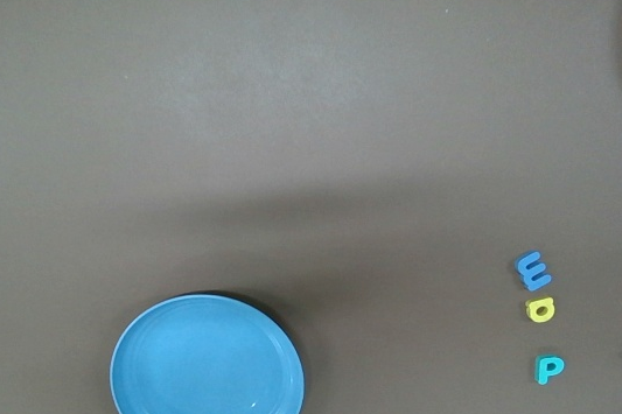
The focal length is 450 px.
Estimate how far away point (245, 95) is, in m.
0.402
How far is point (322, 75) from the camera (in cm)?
39.6
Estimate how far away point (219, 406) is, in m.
0.487
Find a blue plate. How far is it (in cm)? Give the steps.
Location: (207, 379)
Edges: (110, 380), (302, 380)
Span in pixels = 302 - 110 = 192 px
True span: about 19.6 cm
Depth = focal length * true span / span in pixels = 450 * 19.6 / 192 = 45.9 cm
